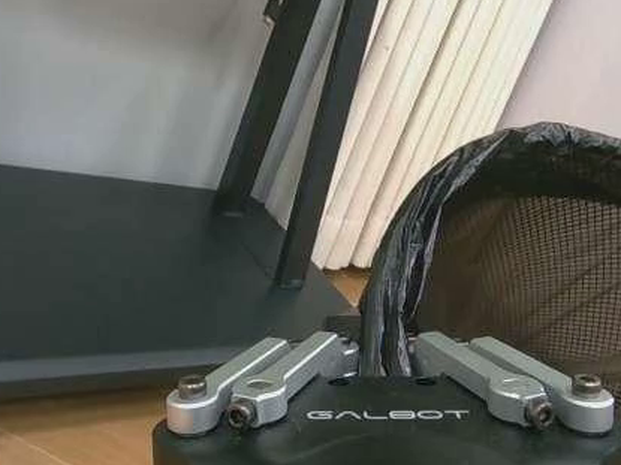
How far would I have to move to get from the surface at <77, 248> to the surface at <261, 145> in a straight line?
approximately 326 millimeters
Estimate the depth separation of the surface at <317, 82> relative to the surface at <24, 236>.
approximately 246 millimeters
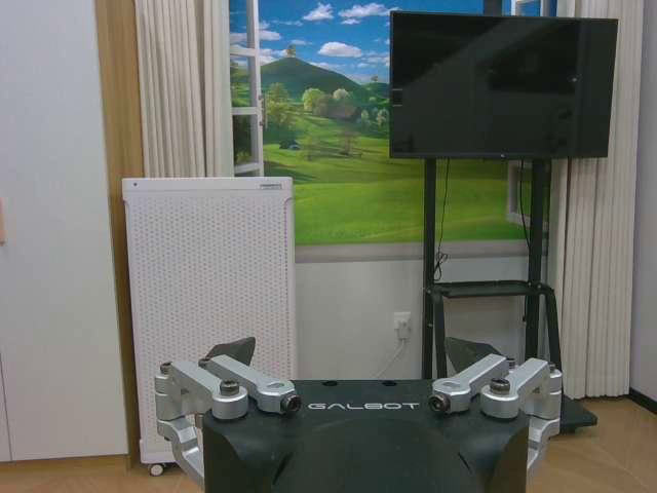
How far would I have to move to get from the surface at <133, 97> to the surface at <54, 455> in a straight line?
approximately 1377 millimeters
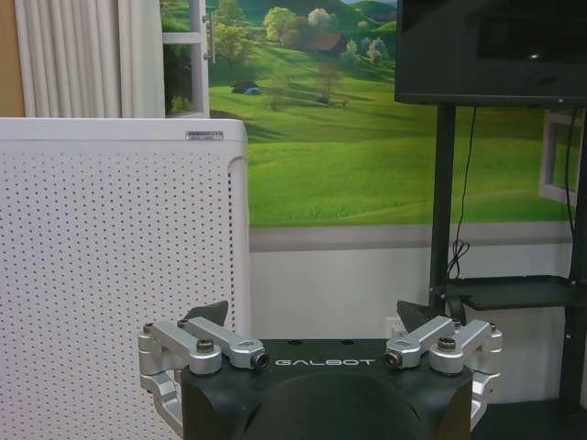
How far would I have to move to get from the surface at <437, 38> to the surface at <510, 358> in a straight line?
approximately 1194 millimeters
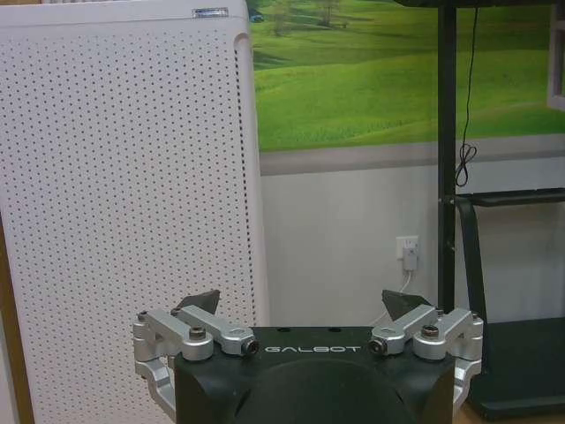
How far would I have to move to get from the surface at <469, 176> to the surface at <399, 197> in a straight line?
approximately 270 millimeters
